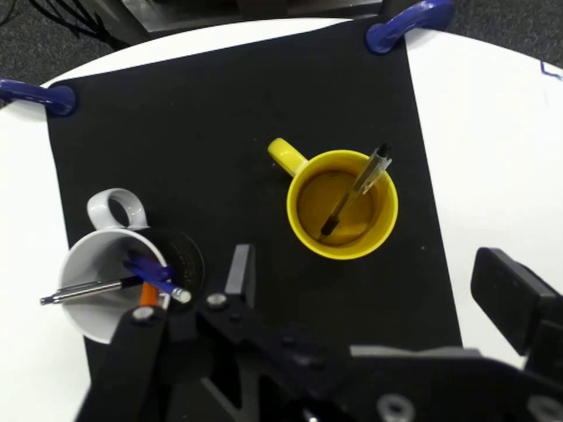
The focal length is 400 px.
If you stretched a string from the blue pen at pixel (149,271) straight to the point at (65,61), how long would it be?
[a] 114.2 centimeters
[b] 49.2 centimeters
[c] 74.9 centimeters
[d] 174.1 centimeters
a

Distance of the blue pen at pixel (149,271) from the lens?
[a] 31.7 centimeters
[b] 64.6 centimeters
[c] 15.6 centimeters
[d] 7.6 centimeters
a

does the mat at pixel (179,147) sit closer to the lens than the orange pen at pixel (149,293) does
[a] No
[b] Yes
a

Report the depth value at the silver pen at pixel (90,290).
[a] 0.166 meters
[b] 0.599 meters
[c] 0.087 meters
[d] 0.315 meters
d

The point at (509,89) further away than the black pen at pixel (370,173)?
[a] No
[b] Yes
b

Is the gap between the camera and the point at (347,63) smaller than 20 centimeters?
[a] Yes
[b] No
b

